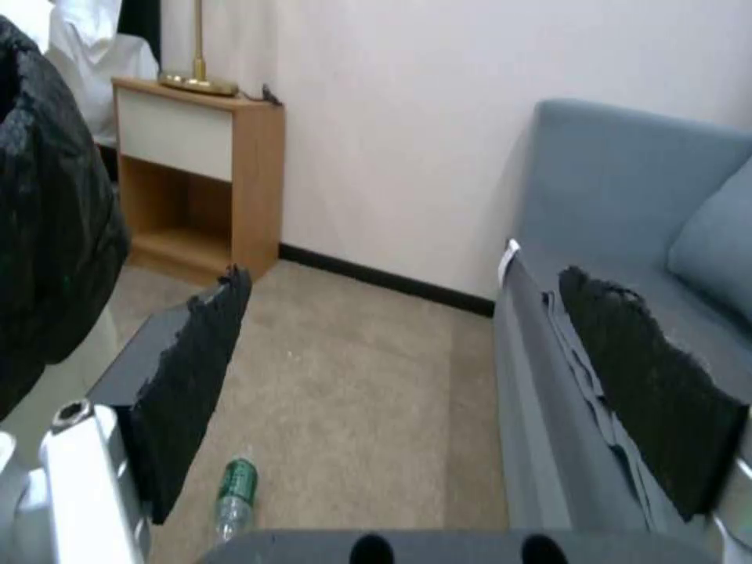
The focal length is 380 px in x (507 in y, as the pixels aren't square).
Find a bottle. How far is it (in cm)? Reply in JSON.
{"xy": [233, 489], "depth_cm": 59.6}
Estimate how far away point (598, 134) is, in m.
1.031
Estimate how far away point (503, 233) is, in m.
1.292
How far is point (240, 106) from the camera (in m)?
1.075
